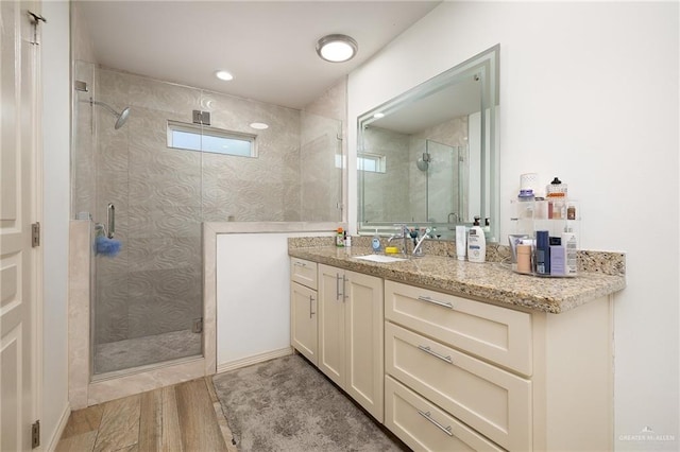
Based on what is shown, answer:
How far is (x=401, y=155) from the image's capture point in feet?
7.01

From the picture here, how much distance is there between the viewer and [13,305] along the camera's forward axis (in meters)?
1.03

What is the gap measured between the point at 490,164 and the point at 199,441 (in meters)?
2.02

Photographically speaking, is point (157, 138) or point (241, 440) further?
point (157, 138)

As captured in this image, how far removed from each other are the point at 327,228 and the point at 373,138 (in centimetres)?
85

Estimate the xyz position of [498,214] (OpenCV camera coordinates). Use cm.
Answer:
(83, -6, 152)

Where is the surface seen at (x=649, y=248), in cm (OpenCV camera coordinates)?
(112, 8, 105)

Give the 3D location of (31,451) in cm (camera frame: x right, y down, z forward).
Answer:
(-123, 90, 116)

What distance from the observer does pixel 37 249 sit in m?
1.20

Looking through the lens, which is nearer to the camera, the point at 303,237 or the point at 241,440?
the point at 241,440

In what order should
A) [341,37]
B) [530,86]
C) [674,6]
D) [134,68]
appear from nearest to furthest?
[674,6], [530,86], [341,37], [134,68]

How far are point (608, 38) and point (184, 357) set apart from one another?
286 cm

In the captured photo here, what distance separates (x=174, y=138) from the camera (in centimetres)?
239

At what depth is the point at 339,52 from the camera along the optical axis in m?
2.20

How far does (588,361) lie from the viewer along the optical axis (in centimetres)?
102

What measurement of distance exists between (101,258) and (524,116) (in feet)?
8.69

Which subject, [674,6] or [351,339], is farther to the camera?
[351,339]

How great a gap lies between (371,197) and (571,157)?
1.38m

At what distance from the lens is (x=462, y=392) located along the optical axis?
1059 mm

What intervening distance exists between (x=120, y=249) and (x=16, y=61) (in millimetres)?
1395

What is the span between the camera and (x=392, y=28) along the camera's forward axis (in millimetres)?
2045

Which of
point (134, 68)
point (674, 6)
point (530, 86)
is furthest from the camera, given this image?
point (134, 68)

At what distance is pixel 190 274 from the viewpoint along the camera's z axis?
221cm
